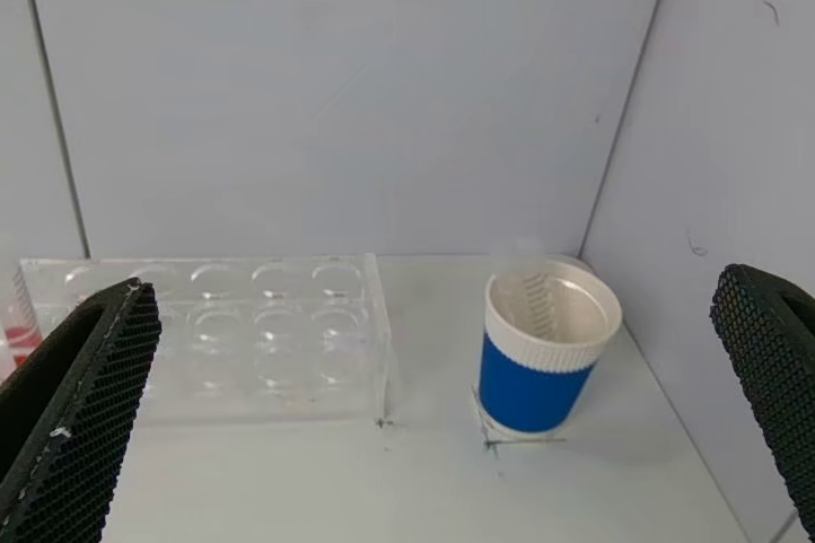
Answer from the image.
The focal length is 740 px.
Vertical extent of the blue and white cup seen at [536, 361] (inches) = 3.4
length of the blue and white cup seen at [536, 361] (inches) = 4.2
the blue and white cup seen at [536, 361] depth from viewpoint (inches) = 15.8
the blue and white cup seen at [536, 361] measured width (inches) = 2.5
